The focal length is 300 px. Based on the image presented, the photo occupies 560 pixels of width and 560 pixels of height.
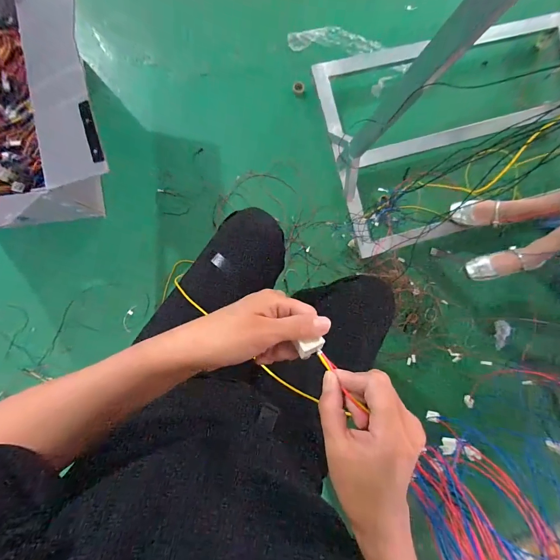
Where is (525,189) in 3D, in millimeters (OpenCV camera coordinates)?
(958, -352, 1183)

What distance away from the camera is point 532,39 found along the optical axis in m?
1.050

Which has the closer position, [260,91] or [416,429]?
[416,429]

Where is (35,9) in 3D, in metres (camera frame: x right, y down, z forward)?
(-0.474, -0.523, 0.587)

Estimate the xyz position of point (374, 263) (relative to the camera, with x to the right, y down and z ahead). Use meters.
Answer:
(0.327, -0.055, 1.048)

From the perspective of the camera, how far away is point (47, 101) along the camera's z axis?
63.4cm

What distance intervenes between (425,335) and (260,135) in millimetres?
959

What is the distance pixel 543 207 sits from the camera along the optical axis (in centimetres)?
86.2

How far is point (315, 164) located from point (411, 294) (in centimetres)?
59.0

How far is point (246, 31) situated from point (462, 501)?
1.322 meters

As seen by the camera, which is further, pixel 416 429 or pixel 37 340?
pixel 37 340

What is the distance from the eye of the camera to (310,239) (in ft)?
3.455

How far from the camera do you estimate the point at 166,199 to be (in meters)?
1.016

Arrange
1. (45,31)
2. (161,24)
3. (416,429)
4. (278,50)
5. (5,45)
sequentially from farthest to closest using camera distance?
1. (278,50)
2. (161,24)
3. (5,45)
4. (45,31)
5. (416,429)

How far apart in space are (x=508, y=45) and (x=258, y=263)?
4.103ft

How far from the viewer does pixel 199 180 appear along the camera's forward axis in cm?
100.9

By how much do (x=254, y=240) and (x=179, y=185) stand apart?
597mm

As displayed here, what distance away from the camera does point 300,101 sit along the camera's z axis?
108.2cm

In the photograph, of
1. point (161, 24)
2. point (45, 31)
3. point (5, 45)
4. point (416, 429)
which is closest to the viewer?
point (416, 429)

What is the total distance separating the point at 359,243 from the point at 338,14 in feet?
2.489

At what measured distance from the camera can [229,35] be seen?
3.236ft

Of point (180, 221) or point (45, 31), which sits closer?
point (45, 31)

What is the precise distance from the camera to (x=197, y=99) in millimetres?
1042
